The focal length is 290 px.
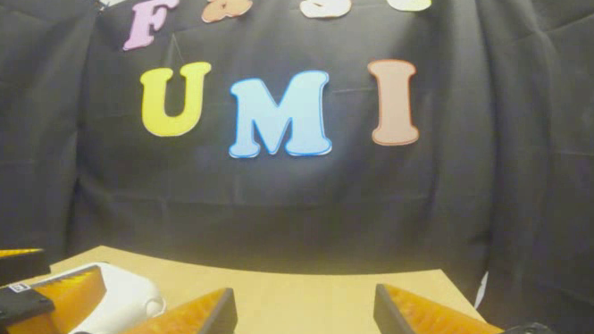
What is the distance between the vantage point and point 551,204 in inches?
20.41

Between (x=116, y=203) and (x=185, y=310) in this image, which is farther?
(x=116, y=203)

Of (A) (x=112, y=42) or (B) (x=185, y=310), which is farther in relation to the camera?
(A) (x=112, y=42)

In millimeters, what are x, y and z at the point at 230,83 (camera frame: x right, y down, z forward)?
(-210, -301, 883)

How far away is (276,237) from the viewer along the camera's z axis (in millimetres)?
864

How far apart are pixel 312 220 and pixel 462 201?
0.450m

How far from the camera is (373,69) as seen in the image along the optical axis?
810 millimetres

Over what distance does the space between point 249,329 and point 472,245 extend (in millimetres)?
702

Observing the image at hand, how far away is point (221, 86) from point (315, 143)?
1.207ft

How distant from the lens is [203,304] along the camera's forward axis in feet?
0.377

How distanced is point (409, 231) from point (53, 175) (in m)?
1.354

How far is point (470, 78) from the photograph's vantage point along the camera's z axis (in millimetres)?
720

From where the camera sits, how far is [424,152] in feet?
2.620

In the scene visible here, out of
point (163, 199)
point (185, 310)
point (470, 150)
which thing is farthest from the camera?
point (163, 199)

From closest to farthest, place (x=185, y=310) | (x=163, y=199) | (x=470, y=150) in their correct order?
(x=185, y=310) < (x=470, y=150) < (x=163, y=199)

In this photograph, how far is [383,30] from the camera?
80.3cm

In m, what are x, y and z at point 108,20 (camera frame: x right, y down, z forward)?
(-0.850, -0.768, 0.969)

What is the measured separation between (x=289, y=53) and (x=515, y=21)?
2.310 feet

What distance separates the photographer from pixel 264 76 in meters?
0.865

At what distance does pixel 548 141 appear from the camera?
1.739 feet

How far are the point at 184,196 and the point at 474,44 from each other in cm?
106.7

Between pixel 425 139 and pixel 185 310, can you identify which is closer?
pixel 185 310

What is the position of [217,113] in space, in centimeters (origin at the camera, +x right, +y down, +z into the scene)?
(-24.8, -19.2, 89.0)
